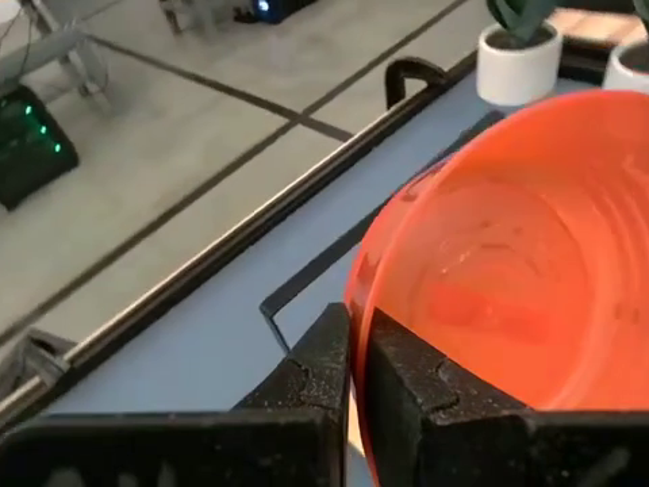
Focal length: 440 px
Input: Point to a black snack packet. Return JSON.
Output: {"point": null}
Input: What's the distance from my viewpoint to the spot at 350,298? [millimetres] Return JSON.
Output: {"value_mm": 108}
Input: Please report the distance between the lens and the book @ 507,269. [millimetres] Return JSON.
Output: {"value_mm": null}
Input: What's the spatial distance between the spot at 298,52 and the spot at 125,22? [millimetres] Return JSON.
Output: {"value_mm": 2241}
